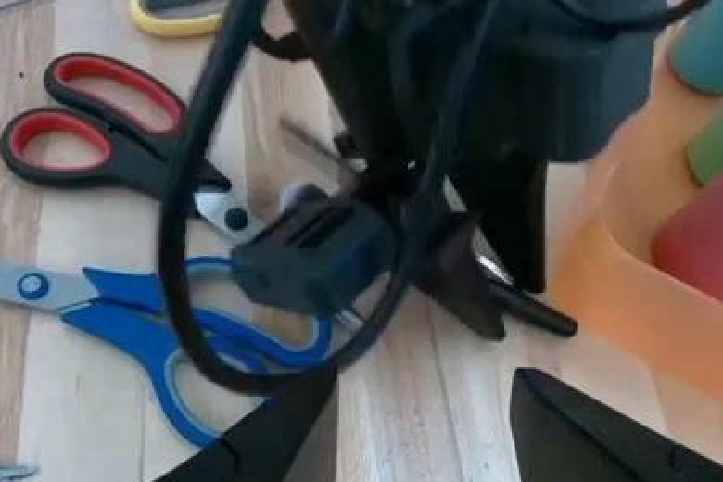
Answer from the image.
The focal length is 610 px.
### Advance the TCP 80 mm along its approach direction: would it remain short of the blue-handled scissors at pixel 132,314?
Yes

### How far must I translate sideways so my jaws align with the blue-handled scissors at pixel 132,314? In millimeters, please. Roughly is fine.
left 106

